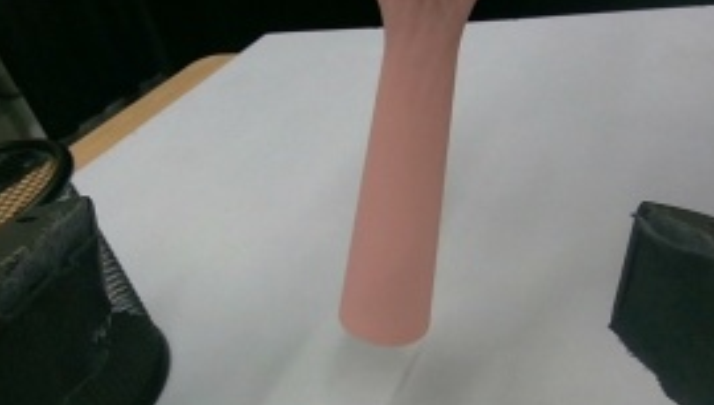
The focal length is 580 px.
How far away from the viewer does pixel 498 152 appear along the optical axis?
0.331m

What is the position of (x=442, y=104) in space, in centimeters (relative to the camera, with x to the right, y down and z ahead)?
(2.4, -2.7, 16.6)

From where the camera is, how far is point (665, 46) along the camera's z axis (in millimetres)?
396

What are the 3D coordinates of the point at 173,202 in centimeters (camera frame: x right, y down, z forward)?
(-11.7, 0.0, 35.8)

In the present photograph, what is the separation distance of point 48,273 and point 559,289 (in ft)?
0.667

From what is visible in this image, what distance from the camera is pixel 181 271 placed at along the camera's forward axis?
0.295 m

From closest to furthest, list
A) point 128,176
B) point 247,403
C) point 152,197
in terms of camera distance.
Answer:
point 247,403 < point 152,197 < point 128,176

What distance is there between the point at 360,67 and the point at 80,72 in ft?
5.625

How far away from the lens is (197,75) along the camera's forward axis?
62.3 cm

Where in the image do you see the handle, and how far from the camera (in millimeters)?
[400,181], 167 millimeters

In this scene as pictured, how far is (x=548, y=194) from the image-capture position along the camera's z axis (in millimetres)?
290

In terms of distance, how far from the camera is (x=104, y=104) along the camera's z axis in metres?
1.986

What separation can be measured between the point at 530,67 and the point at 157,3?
1.238 m

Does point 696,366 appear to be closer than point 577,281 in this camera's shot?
Yes

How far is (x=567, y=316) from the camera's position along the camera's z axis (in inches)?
8.77

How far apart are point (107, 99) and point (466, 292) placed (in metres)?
2.027

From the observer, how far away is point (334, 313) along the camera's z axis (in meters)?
0.248

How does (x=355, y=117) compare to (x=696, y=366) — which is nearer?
(x=696, y=366)
